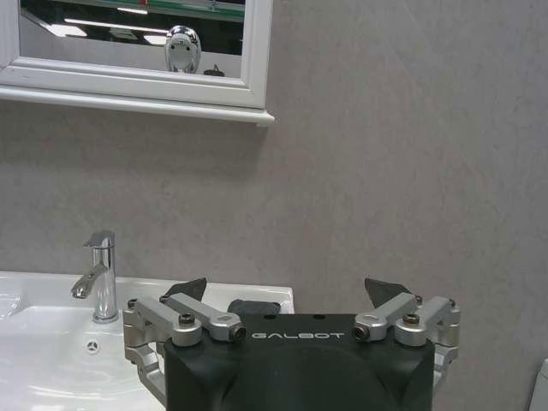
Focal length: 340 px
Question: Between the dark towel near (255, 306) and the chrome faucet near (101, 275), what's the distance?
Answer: 312 mm

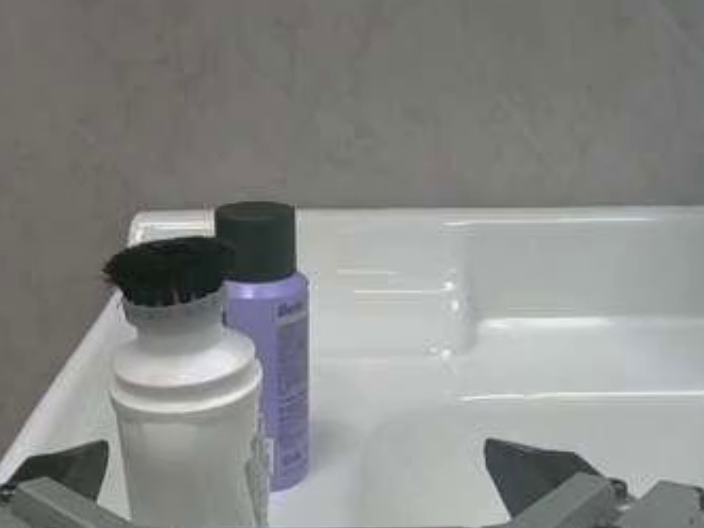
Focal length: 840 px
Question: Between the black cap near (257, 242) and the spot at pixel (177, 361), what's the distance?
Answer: 139 mm

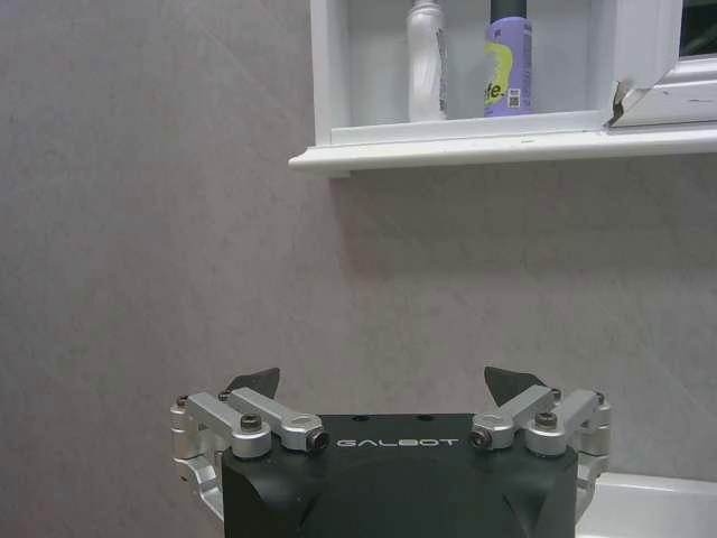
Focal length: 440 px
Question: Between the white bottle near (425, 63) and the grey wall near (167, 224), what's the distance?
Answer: 406 mm

